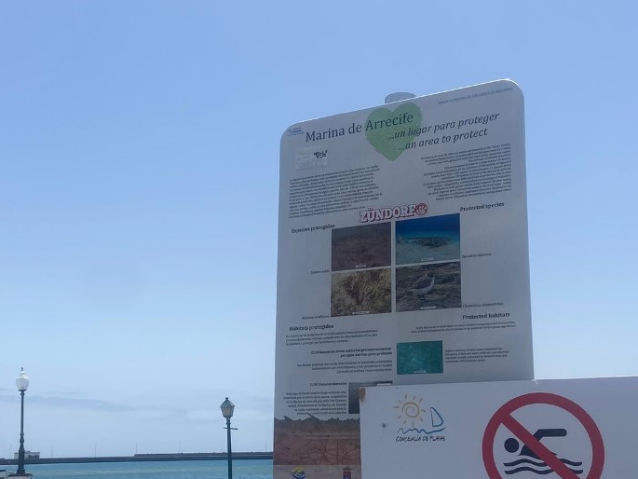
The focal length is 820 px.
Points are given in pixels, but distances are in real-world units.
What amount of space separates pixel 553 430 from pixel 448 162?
1461 millimetres

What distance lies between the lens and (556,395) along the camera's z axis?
3.60 metres

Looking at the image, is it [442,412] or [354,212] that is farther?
[354,212]

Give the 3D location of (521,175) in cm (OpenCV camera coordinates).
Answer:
(100, -31, 411)

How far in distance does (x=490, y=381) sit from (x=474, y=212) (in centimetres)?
89

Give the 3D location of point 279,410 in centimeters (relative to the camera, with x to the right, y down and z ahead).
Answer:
(-21, 93, 440)

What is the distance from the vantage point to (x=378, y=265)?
14.3ft

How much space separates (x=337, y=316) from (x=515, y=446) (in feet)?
4.02

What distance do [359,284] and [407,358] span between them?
18.9 inches

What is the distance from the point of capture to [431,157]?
4.32 m

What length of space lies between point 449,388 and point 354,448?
73cm

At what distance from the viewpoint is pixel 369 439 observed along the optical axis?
3.87 meters

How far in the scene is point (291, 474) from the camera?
4.35 meters

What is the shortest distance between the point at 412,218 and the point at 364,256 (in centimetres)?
33

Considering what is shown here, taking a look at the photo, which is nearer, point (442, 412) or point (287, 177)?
point (442, 412)

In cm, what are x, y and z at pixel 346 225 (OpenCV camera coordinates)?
(15, -8, 451)

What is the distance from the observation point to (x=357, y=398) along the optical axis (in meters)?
4.23

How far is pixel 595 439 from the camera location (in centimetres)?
348

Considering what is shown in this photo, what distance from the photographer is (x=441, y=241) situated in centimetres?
425

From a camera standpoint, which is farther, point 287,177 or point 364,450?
point 287,177

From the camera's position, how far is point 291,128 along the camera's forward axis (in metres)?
4.79
